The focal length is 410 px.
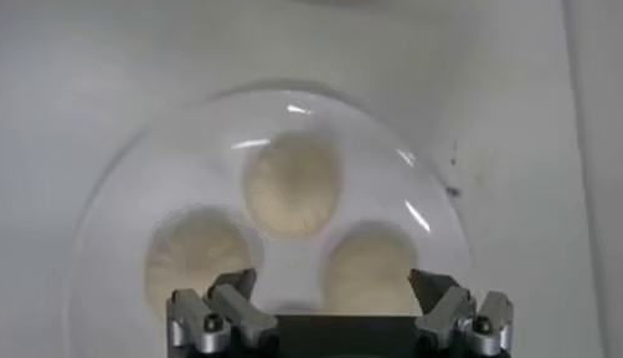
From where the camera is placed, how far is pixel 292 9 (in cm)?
37.6

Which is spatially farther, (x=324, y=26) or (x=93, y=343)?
(x=324, y=26)

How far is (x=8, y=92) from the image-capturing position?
12.60 inches

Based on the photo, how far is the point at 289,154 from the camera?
34.0 centimetres

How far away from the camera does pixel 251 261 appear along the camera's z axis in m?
0.320

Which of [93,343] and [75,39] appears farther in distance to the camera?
[75,39]

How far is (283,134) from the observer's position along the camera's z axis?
0.342m

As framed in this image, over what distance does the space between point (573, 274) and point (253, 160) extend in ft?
1.009

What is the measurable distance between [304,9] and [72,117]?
218 mm

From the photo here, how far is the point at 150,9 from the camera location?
353 millimetres

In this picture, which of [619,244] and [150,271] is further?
[619,244]

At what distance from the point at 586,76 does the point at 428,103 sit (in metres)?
0.182

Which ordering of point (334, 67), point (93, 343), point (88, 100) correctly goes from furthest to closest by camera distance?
1. point (334, 67)
2. point (88, 100)
3. point (93, 343)

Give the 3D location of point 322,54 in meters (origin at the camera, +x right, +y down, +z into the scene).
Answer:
(0.009, -0.112, 0.372)

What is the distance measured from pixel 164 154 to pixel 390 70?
0.213m

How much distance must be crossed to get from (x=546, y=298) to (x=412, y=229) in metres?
0.142

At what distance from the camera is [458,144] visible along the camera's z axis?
1.240ft

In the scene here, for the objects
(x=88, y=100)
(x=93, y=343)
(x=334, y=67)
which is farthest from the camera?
(x=334, y=67)

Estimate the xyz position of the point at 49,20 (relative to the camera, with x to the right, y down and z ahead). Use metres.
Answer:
(-0.215, -0.129, 0.337)

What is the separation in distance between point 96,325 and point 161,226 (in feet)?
0.265

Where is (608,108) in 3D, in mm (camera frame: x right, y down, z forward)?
(292, -69, 399)

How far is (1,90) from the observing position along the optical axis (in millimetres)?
319

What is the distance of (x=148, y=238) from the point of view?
30.9 centimetres
